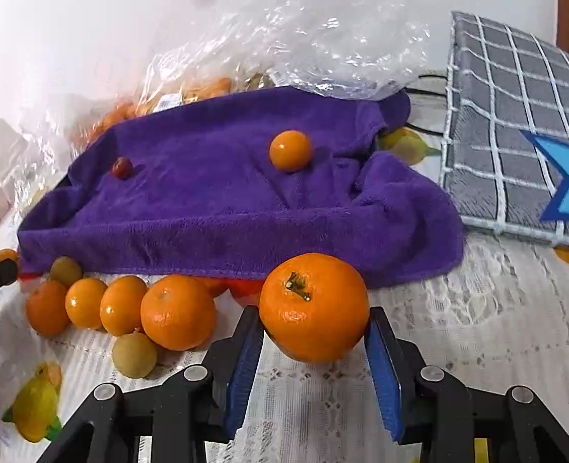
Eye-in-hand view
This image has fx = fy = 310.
Prompt: Report the depth value at the small orange seen at x=290, y=151.
Response: 22.0 cm.

Prompt: Report the depth value at the point at x=257, y=413.
Response: 12.0 cm.

Prompt: Report the depth value at the checked cloth seen at x=535, y=119.
Response: 19.3 cm.

